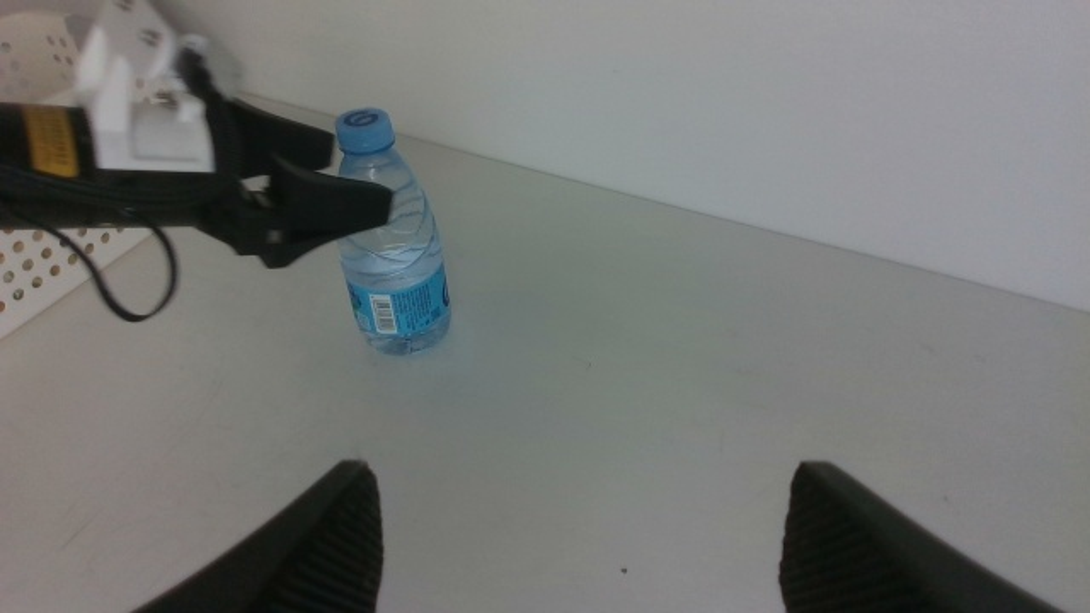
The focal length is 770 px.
Give me the width of the blue cap located at (x=365, y=128), please. I need it in inches.
1.2 in, roughly.

What's the distance from my viewpoint to the bottle located at (x=392, y=256) in inches?
Roughly 18.8 in from the viewpoint.

